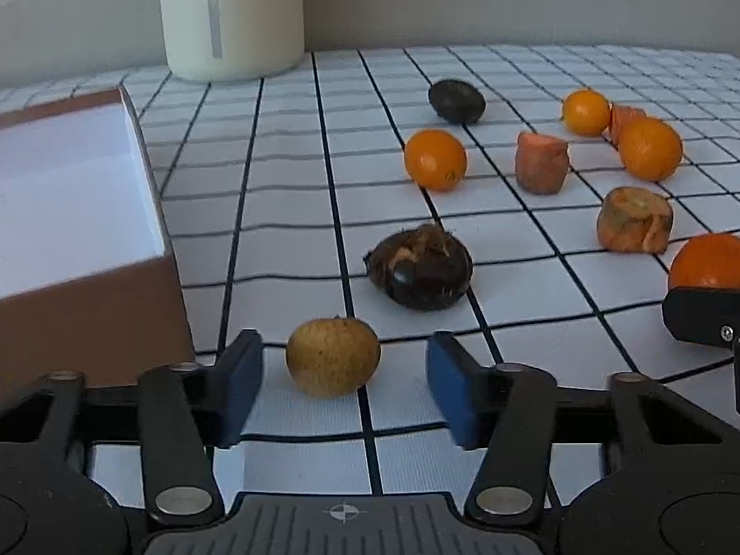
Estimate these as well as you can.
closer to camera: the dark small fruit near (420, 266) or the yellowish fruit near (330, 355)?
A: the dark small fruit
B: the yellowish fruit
B
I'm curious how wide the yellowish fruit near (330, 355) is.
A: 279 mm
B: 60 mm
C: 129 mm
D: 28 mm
D
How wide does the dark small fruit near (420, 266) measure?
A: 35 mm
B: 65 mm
A
